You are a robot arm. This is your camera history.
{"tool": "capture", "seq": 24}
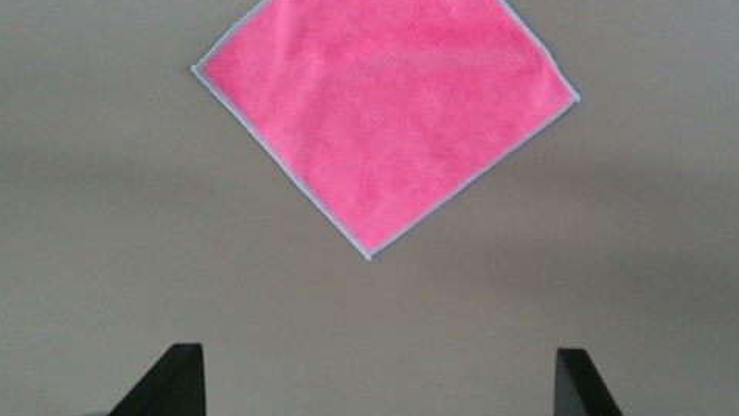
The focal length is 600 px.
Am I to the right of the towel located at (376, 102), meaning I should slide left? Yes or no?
Yes
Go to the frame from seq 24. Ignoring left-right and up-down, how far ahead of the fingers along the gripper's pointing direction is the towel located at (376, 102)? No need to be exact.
About 36 cm
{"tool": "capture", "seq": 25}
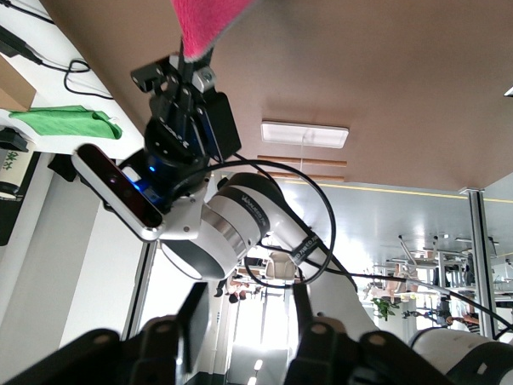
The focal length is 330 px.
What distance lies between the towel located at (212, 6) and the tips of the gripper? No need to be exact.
About 28 cm
